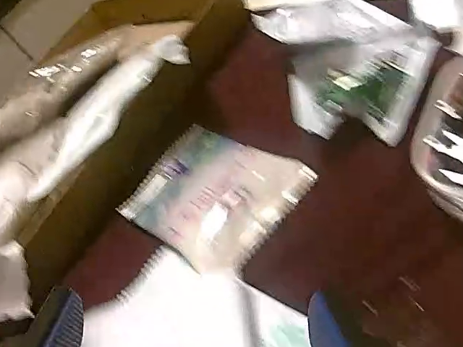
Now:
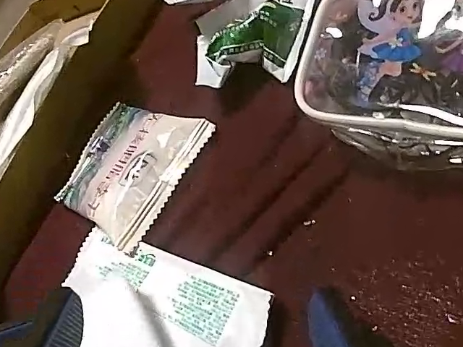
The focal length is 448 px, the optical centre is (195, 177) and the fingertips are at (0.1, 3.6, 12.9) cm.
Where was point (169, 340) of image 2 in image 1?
out of view
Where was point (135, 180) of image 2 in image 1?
[231, 214]
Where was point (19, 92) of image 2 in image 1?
[81, 93]
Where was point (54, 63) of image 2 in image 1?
[139, 74]
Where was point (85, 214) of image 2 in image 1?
[163, 237]
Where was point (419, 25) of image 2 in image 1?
out of view
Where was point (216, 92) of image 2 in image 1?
[322, 142]
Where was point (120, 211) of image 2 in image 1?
[214, 243]
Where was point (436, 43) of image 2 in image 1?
out of view
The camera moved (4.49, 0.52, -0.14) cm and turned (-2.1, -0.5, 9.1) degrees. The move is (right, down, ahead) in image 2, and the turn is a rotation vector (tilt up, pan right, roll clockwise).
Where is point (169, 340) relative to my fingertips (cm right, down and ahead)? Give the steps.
Match in image 1: out of view, so can't triangulate
Depth by eye ≈ 15.3 cm
Right of the camera ≈ -0.9 cm
Down from the camera ≈ 5.8 cm
Offset = (right, down, depth) − fingertips = (-0.9, 5.8, 15.3) − (0.1, 3.6, 12.9) = (-1.0, 2.2, 2.4) cm
Between the fingers? no
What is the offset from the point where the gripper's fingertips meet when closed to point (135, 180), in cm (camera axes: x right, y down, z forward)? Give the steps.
Match in image 1: (231, 214)
Lens distortion: small
Corrected for the turn = (231, 214) rotated by (2.1, 0.5, -9.1) degrees = (239, 191)
Parallax in x = 239 − 135 = 104 px
Pixels from centre = 239 − 195 = 44 px
Depth = (focal length × move right − pixels from centre × move ahead) / parallax = (448 × 4.49 − 44 × (-0.14)) / 104 = (2011.52 − (-6.16)) / 104 = 2017.68 / 104 = 19.4 cm
Right of the camera = (x − centre x) × depth / focal length = (135 − 195) × 19.4 / 448 = -2.6 cm
Down from the camera = (y − centre y) × depth / focal length = (180 − 177) × 19.4 / 448 = 0.1 cm
Offset = (right, down, depth) − fingertips = (-2.6, 0.1, 19.4) − (0.1, 3.6, 12.9) = (-2.7, -3.5, 6.5) cm
Between the fingers? no
